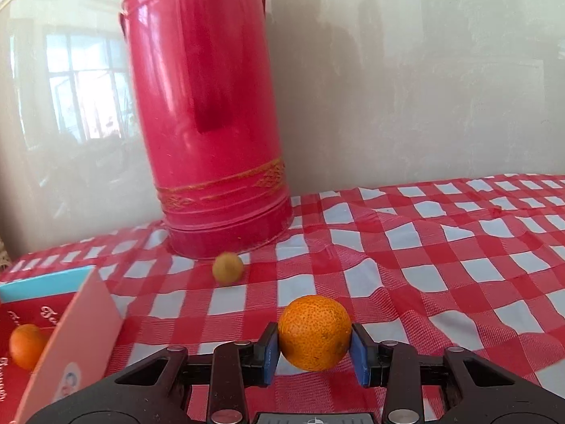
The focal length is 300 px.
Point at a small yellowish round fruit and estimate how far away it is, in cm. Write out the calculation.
Position in the image: (227, 266)
Endpoints: (220, 254), (235, 283)
Span in the image = sqrt((235 - 220)**2 + (283 - 254)**2) = 33 px
True span ~ 2.8 cm
Depth = focal length * true span / span in the image = 300 * 2.8 / 33 = 25.5 cm
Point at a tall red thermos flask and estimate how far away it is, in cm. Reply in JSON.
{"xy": [207, 120], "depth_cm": 22.3}
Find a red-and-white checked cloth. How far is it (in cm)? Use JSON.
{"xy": [457, 269], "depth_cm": 23.7}
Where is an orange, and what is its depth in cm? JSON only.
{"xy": [315, 333], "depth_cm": 12.6}
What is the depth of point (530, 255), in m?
0.238
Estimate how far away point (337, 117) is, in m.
0.383
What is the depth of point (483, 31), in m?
0.314
